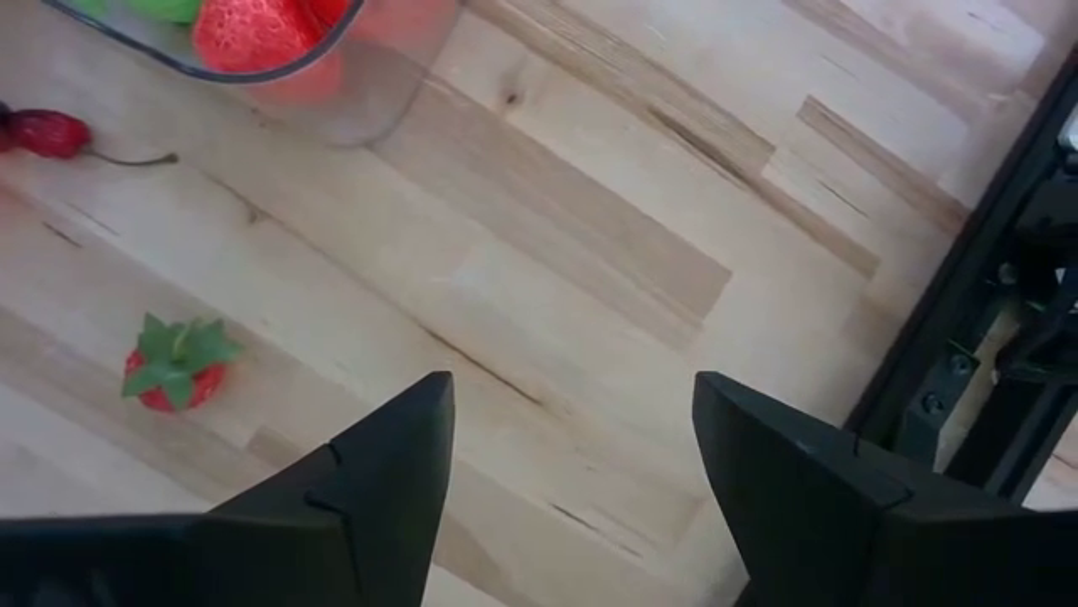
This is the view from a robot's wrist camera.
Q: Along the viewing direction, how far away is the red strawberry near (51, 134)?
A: Maybe 0.209 m.
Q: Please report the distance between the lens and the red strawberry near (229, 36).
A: Around 0.186 m.
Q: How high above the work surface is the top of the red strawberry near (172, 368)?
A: It reaches 0.032 m.
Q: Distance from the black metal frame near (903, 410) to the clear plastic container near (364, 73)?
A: I get 0.268 m.
